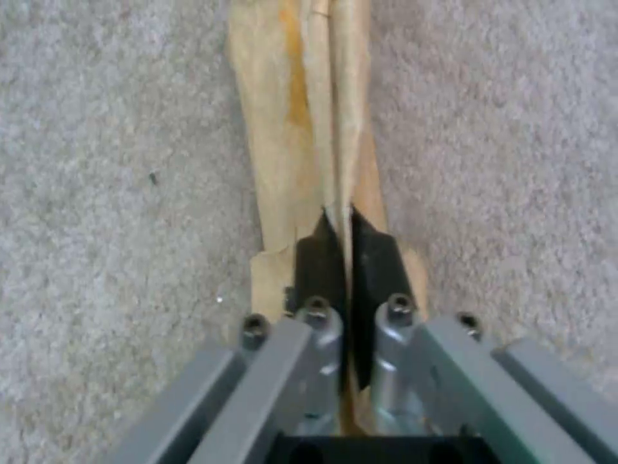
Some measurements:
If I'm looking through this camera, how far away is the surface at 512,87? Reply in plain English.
The picture puts the surface at 512,87 at a depth of 15.4 cm.
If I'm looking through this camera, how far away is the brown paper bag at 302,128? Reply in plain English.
The picture puts the brown paper bag at 302,128 at a depth of 13.8 cm.
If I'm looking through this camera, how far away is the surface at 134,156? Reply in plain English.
The picture puts the surface at 134,156 at a depth of 14.6 cm.
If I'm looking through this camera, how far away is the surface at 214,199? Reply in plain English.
The picture puts the surface at 214,199 at a depth of 14.5 cm.
